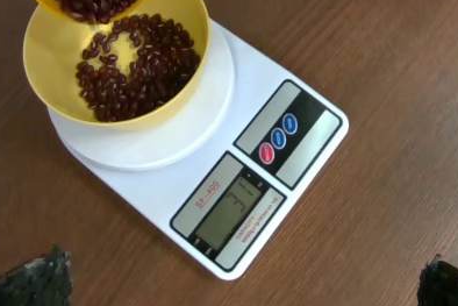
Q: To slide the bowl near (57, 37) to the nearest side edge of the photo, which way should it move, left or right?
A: left
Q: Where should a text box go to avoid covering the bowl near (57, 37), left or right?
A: right
